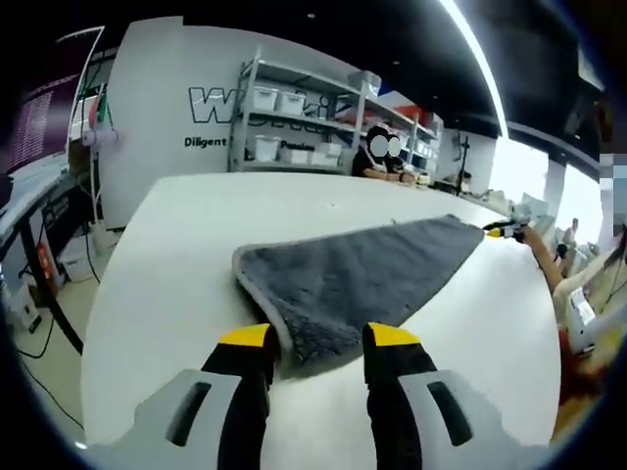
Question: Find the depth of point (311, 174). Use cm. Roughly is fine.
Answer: approx. 110 cm

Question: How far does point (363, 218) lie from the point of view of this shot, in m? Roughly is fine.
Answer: approx. 0.47 m

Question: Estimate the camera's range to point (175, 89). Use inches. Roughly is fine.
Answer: approx. 58 in

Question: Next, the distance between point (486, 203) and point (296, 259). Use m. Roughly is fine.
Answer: approx. 3.66 m

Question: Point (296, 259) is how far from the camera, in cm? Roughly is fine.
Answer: approx. 23 cm

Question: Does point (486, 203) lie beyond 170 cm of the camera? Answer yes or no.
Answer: yes

